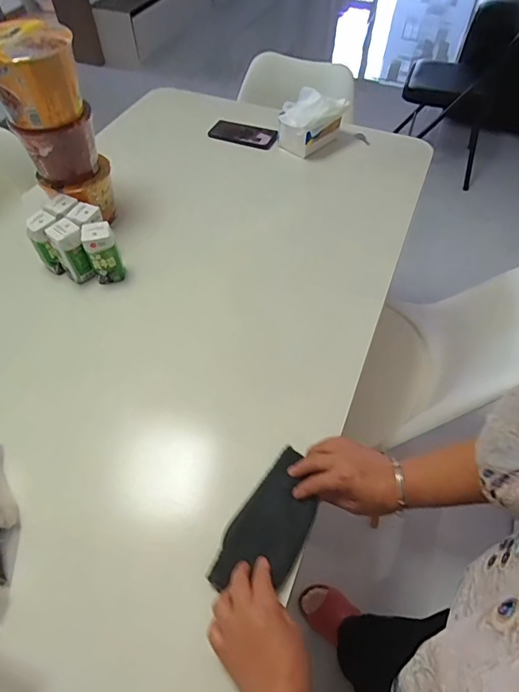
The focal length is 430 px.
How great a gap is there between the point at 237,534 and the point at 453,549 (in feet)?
3.77

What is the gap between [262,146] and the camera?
1037 mm

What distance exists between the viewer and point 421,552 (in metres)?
1.39

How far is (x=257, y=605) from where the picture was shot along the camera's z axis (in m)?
0.42

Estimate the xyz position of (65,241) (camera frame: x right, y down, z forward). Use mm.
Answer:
(-315, -171, 695)

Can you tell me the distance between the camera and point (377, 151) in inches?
40.05

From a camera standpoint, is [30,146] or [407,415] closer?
[30,146]

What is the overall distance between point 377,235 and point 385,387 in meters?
0.43

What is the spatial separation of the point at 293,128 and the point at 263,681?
37.98 inches

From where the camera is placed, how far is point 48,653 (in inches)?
19.07

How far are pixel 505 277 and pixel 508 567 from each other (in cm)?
66.3

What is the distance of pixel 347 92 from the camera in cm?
131.2

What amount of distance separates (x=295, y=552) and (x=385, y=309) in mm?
770

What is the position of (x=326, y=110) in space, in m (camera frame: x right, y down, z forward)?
(0.148, -0.524, 0.952)

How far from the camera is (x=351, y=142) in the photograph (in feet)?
3.42

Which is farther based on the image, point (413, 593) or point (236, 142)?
point (413, 593)

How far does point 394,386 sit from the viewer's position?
117.8cm

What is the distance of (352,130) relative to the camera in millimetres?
1074

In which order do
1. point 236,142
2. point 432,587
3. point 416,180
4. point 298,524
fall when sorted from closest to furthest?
point 298,524
point 416,180
point 236,142
point 432,587

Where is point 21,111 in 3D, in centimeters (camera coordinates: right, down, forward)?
(-36.7, -36.1, 65.8)

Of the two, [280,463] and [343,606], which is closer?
[280,463]

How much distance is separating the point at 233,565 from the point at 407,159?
91.5cm

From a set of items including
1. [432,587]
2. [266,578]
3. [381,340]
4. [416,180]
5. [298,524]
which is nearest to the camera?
[266,578]
